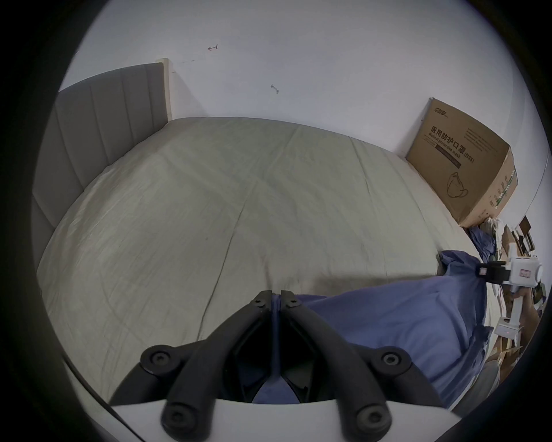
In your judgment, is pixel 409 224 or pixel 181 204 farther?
pixel 409 224

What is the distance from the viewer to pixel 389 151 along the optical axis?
0.81 meters

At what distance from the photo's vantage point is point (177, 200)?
282mm

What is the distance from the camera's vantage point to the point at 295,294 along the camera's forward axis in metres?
0.20

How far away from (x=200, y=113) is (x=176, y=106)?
0.17 metres

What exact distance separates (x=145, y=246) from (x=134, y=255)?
0.03m

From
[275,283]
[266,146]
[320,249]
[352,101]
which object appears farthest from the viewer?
[352,101]

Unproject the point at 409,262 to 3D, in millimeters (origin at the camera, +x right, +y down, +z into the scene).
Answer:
(277, 85, 260)

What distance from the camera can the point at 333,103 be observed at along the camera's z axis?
67.4cm

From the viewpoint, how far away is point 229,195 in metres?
0.31

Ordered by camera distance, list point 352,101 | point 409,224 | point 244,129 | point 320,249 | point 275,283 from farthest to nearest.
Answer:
point 352,101
point 244,129
point 409,224
point 320,249
point 275,283

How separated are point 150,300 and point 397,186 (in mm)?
710

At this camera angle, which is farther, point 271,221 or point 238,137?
point 238,137

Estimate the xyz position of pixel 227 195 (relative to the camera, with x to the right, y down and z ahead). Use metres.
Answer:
(-0.095, -0.051, 0.307)

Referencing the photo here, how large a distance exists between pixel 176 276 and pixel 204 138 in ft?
1.61

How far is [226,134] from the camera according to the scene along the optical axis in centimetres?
53.0

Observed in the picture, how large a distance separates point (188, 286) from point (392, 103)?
1.17 m

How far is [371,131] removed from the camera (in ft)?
2.50

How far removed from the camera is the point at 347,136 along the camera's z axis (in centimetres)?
76.7

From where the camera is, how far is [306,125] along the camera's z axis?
29.91 inches

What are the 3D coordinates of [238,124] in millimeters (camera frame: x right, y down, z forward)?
(-169, -429, 628)

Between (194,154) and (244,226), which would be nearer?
(244,226)

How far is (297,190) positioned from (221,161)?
21.3 centimetres
